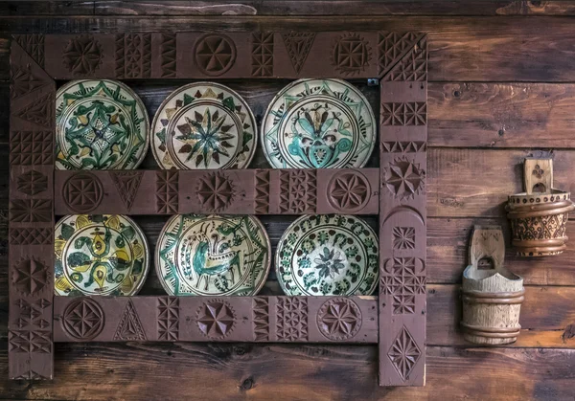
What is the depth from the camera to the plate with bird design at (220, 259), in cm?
145.0
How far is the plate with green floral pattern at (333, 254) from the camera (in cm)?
144.1
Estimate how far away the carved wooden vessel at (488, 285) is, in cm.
133.5
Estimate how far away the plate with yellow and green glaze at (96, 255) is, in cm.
145.1
